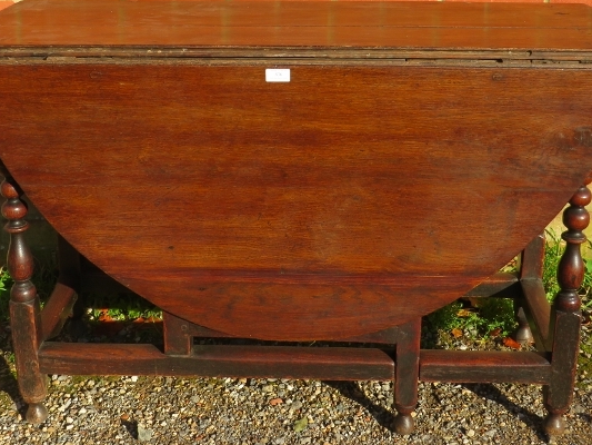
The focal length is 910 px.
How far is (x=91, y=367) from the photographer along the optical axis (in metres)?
2.44

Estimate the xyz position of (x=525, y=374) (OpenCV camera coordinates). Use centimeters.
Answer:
(60, 40, 239)

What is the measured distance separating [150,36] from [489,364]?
3.92ft

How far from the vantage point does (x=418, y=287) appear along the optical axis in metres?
2.26

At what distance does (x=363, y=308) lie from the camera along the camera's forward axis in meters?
2.30

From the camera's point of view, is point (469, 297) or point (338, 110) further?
point (469, 297)

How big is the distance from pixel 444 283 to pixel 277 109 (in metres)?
0.61

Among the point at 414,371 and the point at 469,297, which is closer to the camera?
the point at 414,371

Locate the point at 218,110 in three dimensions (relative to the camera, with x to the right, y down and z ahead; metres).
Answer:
(-0.18, -0.26, 2.09)

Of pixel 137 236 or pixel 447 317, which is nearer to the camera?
pixel 137 236

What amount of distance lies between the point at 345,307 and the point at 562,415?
0.68 meters

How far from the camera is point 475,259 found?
7.29 feet

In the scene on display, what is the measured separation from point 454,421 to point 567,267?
1.77ft

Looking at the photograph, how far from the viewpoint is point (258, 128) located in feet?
6.90

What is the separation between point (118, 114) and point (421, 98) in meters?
0.70

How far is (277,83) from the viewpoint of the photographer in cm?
205

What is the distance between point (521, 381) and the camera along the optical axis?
240 centimetres

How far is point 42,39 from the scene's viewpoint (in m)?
2.13

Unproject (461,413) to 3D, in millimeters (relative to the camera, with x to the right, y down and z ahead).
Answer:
(464, 534, 2548)

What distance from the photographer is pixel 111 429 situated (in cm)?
249

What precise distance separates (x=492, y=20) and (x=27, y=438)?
1666 mm
